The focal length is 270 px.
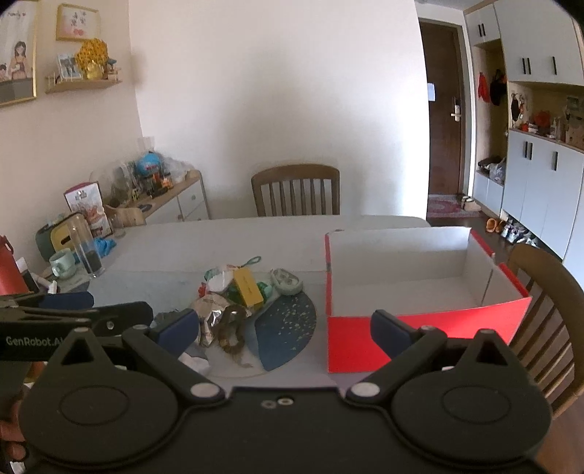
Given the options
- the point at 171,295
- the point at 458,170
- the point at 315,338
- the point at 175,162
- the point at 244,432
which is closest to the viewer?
the point at 244,432

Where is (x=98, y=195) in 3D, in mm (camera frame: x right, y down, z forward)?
(-709, -200, 829)

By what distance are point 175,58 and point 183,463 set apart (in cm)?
168.3

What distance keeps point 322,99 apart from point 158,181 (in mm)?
945

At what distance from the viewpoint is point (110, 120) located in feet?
3.586

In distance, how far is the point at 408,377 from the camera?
0.062 m

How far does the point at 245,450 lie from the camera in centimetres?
3.9

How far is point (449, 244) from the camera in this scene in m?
0.440

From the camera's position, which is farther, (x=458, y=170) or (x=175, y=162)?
(x=458, y=170)

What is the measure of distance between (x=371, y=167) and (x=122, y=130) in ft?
4.574

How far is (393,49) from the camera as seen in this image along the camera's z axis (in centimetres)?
102.5

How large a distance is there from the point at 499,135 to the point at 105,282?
3593 mm

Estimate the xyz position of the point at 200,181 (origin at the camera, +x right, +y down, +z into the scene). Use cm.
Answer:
(-49.5, -38.4, 147.0)

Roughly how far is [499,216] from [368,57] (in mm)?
2122

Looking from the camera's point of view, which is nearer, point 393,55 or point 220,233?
point 220,233

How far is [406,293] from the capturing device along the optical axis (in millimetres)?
456

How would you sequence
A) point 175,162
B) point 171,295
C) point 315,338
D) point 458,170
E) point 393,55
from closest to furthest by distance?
1. point 315,338
2. point 171,295
3. point 393,55
4. point 175,162
5. point 458,170

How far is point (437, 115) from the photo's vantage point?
7.983 ft

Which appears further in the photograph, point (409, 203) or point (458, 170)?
point (458, 170)

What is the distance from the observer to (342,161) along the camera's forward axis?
1.371m

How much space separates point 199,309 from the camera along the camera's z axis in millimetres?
431

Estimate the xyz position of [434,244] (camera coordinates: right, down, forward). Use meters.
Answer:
(0.270, -0.007, 0.446)

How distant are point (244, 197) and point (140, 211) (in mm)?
687
